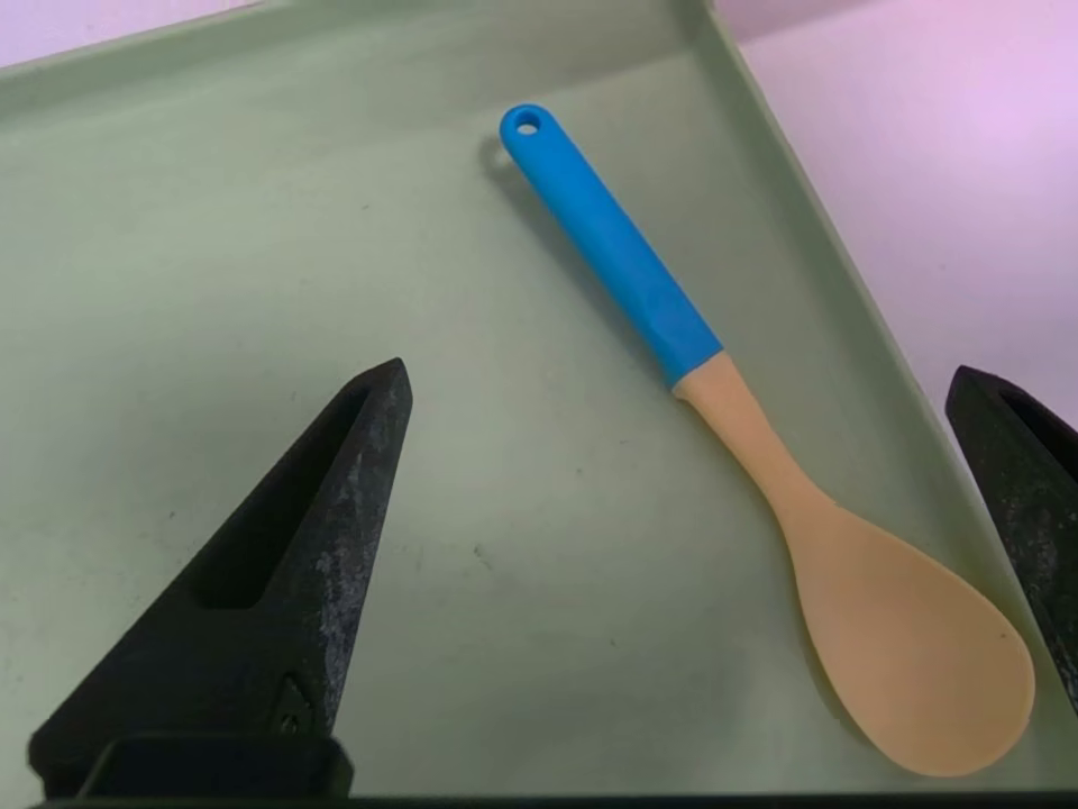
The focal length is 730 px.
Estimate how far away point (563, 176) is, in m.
0.17
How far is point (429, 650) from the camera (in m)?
0.16
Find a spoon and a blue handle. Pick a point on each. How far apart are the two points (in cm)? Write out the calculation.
Spoon: at (921, 650), depth ≈ 15.9 cm
Blue handle: at (596, 223), depth ≈ 17.1 cm
Gap in the image plane ≈ 12.1 cm
Depth gap = 17.1 - 15.9 = 1.2 cm
Distance = √(gap in the image plane² + depth gap²) = √(12.1² + 1.2²) = 12.2 cm
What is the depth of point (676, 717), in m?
0.16
